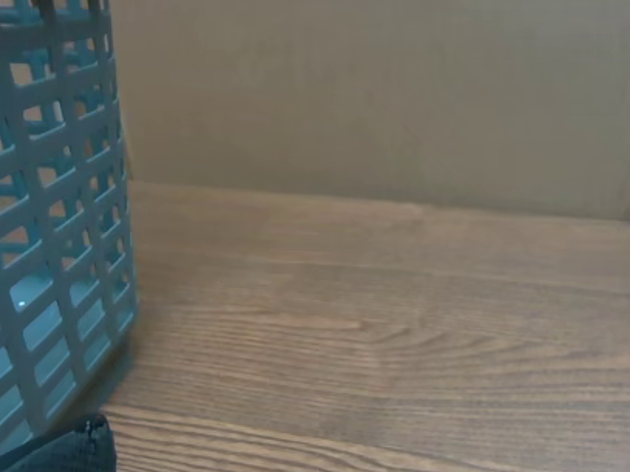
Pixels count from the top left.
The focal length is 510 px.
Q1. Looking at the image, is the basket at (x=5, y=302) situated on the gripper's left or right? Answer in a sentence.
A1. It's left for the basket.

Q2. What's the forward offset of the basket from the fingertips along the tool axis (inches)? Answer in a sentence.
A2. The basket is 4.5 inches ahead.

